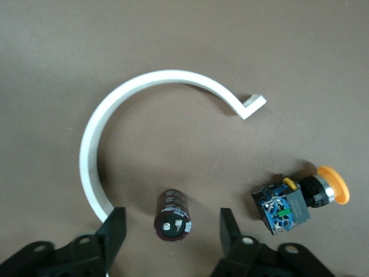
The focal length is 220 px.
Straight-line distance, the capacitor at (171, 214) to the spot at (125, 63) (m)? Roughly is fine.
0.14 meters
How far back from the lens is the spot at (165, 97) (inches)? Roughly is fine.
8 inches
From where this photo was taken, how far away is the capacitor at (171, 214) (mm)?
175 millimeters
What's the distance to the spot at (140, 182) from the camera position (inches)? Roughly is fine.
8 inches
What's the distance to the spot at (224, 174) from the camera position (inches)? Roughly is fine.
9 inches
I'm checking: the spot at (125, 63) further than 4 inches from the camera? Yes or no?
yes
